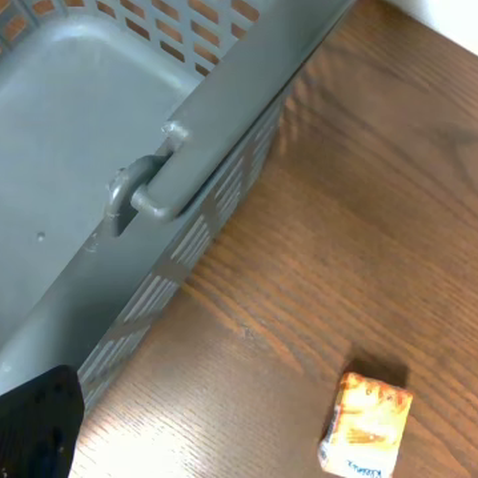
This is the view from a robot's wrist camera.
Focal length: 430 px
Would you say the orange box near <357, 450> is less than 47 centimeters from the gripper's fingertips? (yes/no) yes
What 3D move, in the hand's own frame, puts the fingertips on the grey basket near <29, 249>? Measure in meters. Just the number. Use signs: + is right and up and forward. (-0.212, -0.093, 0.247)
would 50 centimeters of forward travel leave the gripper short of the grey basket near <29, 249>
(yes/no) no
